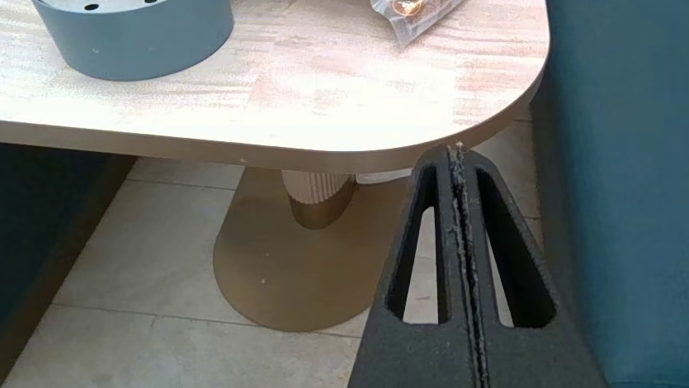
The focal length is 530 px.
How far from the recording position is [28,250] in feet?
3.176

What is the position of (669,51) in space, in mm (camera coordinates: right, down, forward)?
(512, -225, 781)

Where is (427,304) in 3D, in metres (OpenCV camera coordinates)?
(0.173, 0.227, 1.094)

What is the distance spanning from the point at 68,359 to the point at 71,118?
853 millimetres

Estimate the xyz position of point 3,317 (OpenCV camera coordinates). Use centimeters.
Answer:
(-55.6, 20.2, 93.5)

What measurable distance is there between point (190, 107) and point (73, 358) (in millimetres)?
879

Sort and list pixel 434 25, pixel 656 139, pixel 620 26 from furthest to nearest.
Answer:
pixel 620 26
pixel 656 139
pixel 434 25

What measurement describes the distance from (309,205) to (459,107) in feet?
2.761

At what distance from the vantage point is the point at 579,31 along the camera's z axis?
829 mm

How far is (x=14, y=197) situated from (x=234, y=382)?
0.479 metres

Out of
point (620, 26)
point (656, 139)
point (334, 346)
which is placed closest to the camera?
point (656, 139)

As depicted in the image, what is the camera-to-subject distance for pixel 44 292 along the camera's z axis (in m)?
1.036

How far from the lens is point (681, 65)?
75.6 cm

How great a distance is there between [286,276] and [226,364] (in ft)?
0.672

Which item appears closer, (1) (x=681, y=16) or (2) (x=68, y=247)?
(1) (x=681, y=16)

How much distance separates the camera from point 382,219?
3.974 feet

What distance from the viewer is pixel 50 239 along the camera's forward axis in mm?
1025

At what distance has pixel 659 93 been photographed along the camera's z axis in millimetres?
718

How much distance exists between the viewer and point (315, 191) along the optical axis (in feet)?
3.633

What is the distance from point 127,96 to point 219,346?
2.518ft

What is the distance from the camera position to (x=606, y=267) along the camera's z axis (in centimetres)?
55.8

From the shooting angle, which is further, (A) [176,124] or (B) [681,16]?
(B) [681,16]

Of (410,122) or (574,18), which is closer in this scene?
(410,122)
